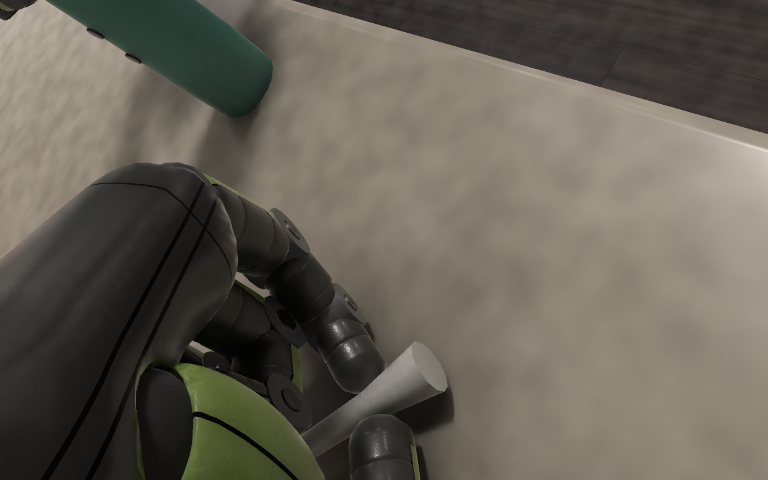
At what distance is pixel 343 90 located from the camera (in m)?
0.241

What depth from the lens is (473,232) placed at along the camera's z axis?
0.188 m

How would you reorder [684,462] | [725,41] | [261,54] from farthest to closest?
1. [725,41]
2. [261,54]
3. [684,462]

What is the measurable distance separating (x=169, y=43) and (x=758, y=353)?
0.198 m

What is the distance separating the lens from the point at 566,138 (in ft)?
0.593

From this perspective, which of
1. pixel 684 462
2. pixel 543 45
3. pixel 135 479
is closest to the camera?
pixel 135 479

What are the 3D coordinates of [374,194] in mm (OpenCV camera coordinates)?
(-3, -14, 214)

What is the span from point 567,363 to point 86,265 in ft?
0.348

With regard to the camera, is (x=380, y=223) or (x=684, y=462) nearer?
(x=684, y=462)

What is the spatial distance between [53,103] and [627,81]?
1.004 m

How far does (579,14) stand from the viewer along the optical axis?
1.281 meters

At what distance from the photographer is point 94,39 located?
0.381 m

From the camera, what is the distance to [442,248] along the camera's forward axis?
0.192 metres

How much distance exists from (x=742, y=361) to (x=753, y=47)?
1095 millimetres

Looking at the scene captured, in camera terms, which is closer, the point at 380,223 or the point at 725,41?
the point at 380,223

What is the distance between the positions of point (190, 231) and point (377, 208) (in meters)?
0.096

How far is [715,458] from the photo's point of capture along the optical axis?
0.444 ft

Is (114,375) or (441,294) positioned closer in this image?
(114,375)

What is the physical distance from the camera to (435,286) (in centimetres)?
18.9

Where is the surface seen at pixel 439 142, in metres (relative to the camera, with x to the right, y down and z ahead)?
(0.016, -0.029, 0.206)

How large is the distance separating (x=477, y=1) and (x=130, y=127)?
4.101ft

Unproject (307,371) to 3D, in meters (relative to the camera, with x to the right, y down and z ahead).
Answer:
(-0.022, 0.039, 0.205)

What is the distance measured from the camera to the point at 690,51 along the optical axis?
1.124 meters
